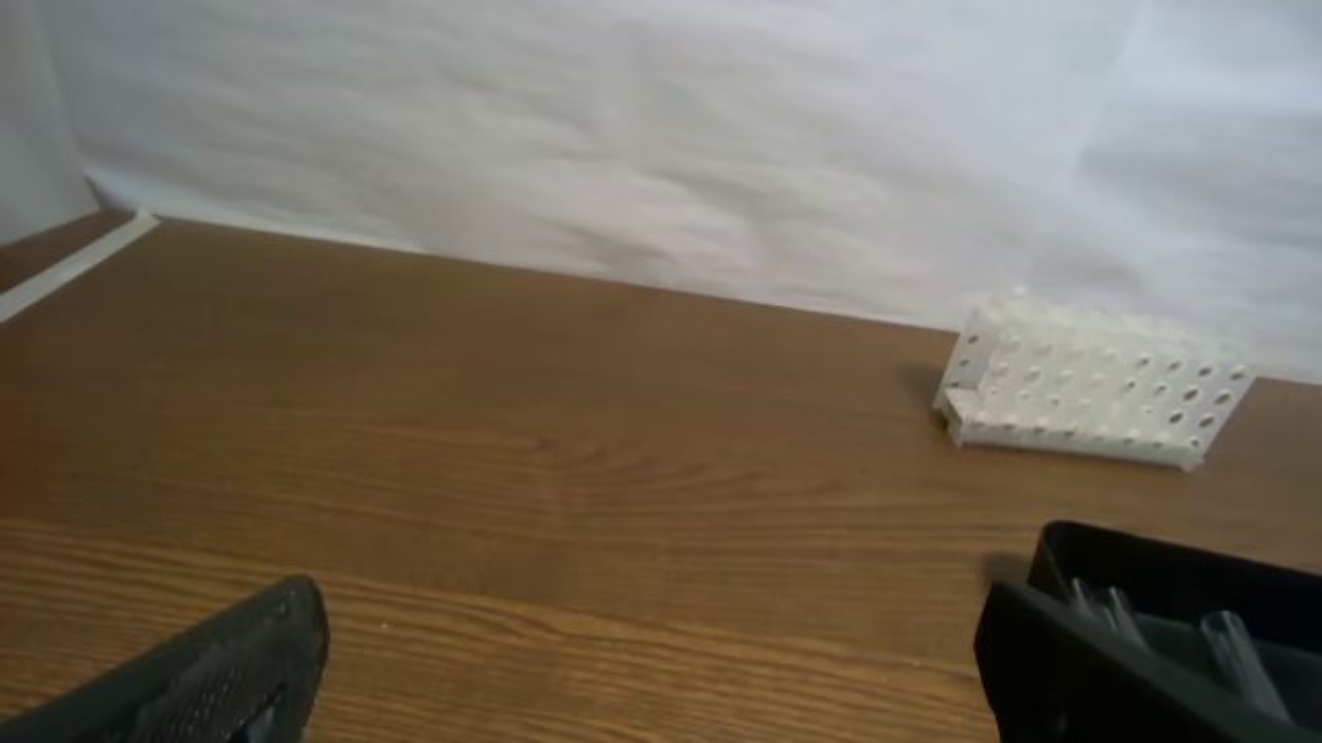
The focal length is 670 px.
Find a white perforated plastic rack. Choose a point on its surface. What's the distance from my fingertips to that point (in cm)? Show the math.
Where the fingertips would meet: at (649, 620), depth ~ 9.7 cm
White perforated plastic rack: at (1095, 382), depth ~ 43.8 cm
Forward = object depth - fingertip depth = 43.8 - 9.7 = 34.1 cm
Right of the fingertips ~ 29.5 cm
Down from the fingertips ~ -3.0 cm
Distance = sqrt(forward**2 + right**2 + down**2) = sqrt(34.1**2 + 29.5**2 + (-3.0)**2) = 45.2 cm
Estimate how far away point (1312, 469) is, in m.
0.490
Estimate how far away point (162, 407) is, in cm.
39.0
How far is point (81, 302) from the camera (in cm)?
48.0
